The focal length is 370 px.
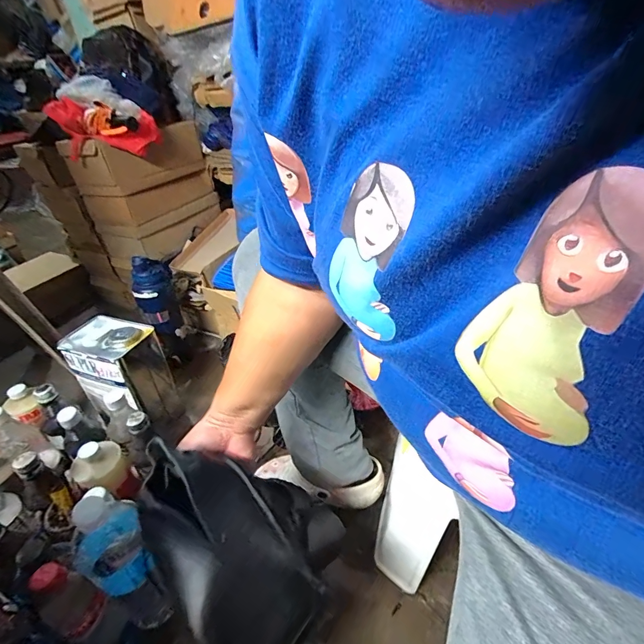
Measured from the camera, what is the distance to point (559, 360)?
0.112 m

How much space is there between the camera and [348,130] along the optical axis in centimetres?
17.1

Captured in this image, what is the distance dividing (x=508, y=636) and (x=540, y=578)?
0.034 metres

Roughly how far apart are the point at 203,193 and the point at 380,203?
1.111 m

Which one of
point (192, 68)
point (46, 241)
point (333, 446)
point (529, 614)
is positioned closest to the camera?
point (529, 614)

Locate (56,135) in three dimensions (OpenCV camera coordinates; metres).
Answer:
(-0.686, -0.481, 0.950)

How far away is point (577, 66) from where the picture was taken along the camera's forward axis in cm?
10.5

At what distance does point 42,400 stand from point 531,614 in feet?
2.510

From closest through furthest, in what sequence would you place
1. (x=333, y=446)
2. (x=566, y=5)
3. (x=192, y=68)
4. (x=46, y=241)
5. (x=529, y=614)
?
(x=566, y=5) → (x=529, y=614) → (x=333, y=446) → (x=192, y=68) → (x=46, y=241)

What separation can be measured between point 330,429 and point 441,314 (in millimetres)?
417

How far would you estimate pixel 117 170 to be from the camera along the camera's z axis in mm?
886

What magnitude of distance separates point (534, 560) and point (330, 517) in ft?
1.087

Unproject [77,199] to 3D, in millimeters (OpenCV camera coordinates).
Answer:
(-647, -325, 975)

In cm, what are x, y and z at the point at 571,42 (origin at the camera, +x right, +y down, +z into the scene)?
(7.1, -8.0, 10.5)

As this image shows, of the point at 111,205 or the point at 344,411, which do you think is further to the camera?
the point at 111,205

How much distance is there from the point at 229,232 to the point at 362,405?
0.754 meters

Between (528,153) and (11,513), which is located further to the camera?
(11,513)

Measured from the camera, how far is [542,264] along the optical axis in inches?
4.84

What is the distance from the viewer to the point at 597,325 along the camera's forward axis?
10.2 cm

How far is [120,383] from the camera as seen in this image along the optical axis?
2.258ft

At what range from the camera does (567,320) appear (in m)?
0.110

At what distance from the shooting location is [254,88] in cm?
20.5

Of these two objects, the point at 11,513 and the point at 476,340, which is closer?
the point at 476,340
